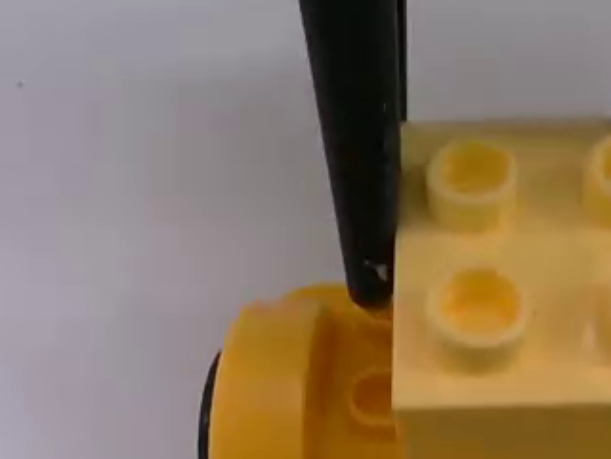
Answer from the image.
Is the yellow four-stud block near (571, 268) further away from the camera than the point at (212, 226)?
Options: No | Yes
No

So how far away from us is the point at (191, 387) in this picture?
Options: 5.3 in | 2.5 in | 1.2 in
5.3 in

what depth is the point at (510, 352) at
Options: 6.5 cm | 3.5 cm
6.5 cm

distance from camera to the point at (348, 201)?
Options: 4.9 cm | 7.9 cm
7.9 cm

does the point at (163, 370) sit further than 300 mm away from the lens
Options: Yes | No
No

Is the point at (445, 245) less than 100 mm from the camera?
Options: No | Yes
Yes

